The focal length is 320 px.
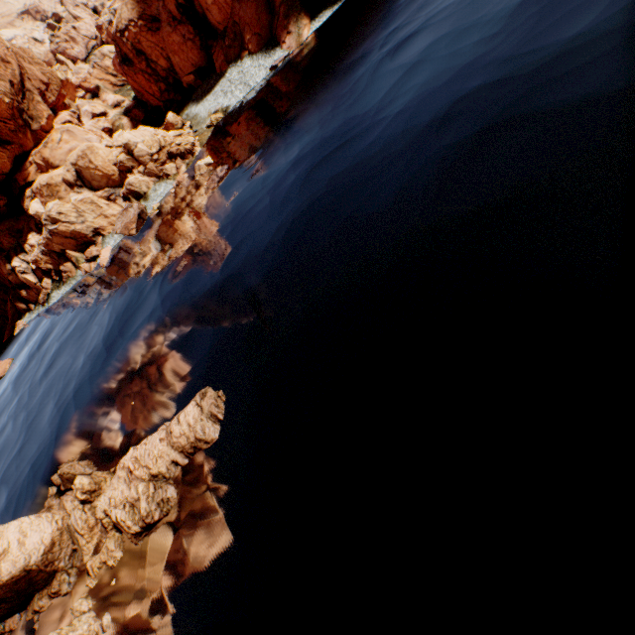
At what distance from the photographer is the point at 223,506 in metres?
9.24

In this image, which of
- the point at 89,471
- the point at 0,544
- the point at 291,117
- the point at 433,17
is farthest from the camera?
the point at 291,117

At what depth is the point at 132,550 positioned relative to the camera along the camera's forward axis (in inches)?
412

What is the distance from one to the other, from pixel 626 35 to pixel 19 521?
86.1ft

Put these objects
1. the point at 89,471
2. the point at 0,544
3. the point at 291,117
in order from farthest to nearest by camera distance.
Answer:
the point at 291,117 > the point at 89,471 > the point at 0,544

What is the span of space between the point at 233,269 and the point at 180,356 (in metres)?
5.12

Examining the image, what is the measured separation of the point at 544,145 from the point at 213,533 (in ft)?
48.0

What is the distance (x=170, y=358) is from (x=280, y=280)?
23.0 feet

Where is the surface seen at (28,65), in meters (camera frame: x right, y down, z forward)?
(-46.51, -40.45, 51.06)

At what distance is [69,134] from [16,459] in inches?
1510

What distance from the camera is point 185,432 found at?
11164 mm

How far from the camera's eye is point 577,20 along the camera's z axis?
11.2 m

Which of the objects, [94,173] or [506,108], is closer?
[506,108]

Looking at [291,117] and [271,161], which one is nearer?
[271,161]

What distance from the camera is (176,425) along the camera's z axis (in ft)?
37.7

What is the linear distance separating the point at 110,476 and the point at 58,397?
13.3m

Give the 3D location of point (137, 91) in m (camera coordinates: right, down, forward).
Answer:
(-34.72, -43.52, 61.22)

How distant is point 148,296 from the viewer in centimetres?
2216

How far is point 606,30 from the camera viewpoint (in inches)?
399

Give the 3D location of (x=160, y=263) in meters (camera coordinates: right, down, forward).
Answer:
(-12.06, -4.15, 24.34)

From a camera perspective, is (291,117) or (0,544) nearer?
(0,544)

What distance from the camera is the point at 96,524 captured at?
11891 millimetres

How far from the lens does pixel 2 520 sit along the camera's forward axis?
56.4 ft
